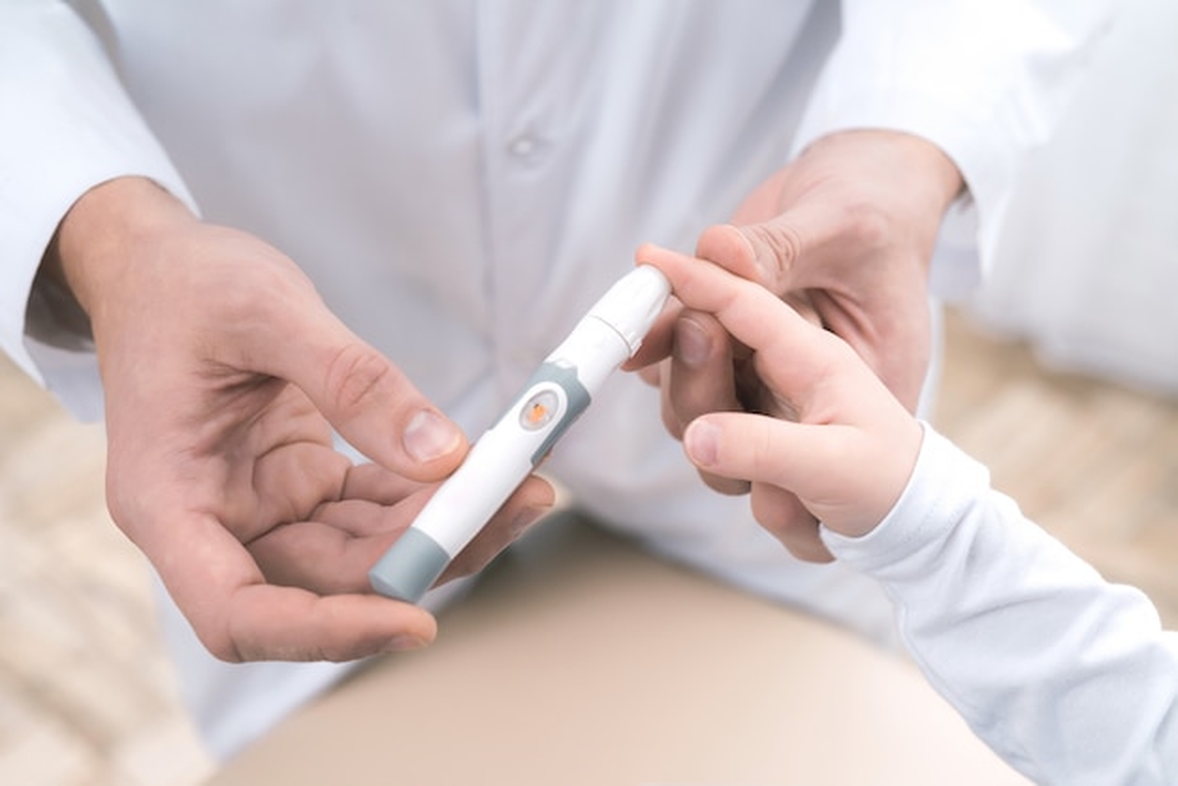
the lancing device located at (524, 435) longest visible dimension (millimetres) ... 100
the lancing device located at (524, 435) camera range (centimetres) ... 42.6
